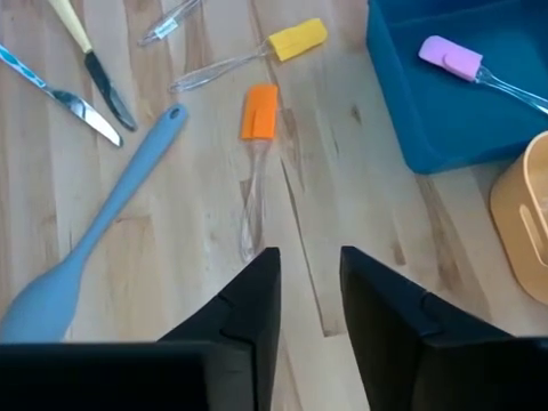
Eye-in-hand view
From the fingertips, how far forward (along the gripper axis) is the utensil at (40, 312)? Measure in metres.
0.172 m

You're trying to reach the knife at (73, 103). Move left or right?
Left

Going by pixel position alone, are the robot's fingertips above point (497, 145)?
No

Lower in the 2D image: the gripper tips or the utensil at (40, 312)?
The utensil at (40, 312)

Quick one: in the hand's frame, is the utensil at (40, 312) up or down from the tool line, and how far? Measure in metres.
0.147 m down

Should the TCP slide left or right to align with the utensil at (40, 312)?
Left

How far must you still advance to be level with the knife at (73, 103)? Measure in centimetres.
29.2 cm

